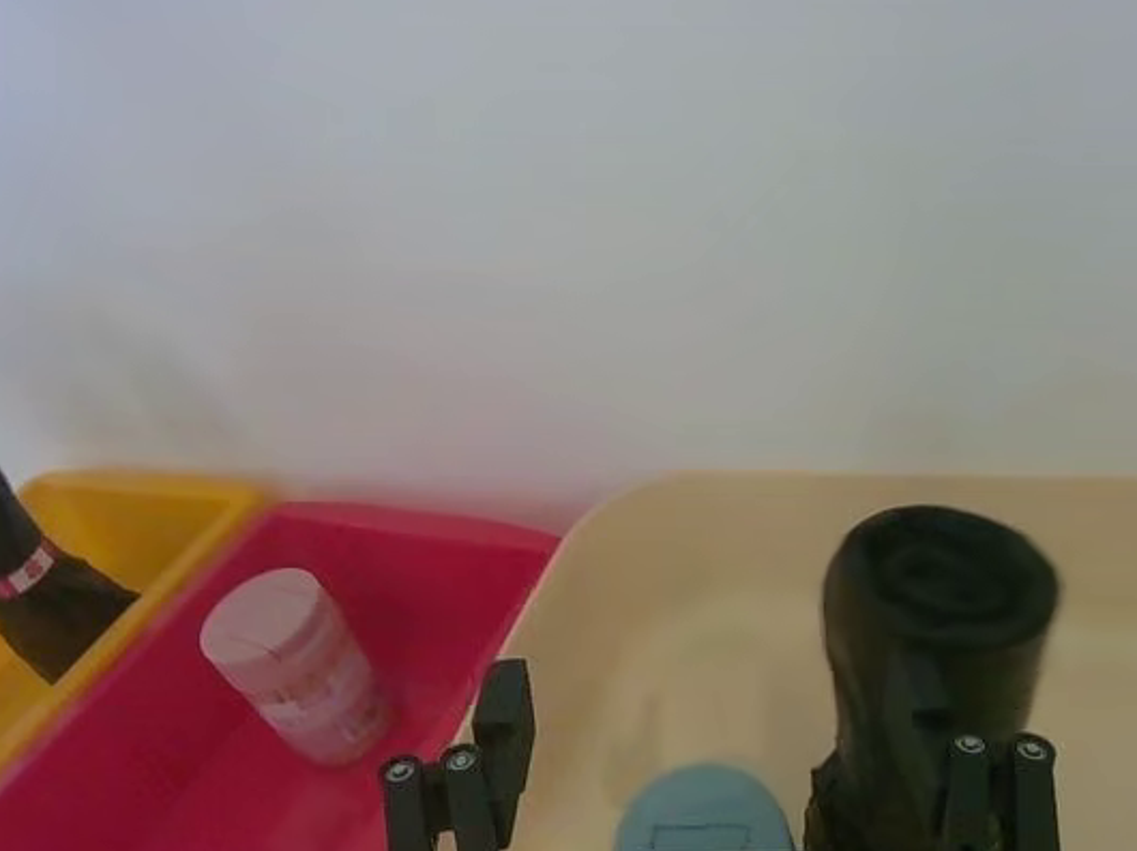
How much distance separates the camera from the pink-lidded jar at pixel (277, 637)? -> The camera is 321 mm from the pink-lidded jar at pixel (277, 637).
I need the length of the pink-lidded jar at pixel (277, 637). -> I'd guess 88 mm.
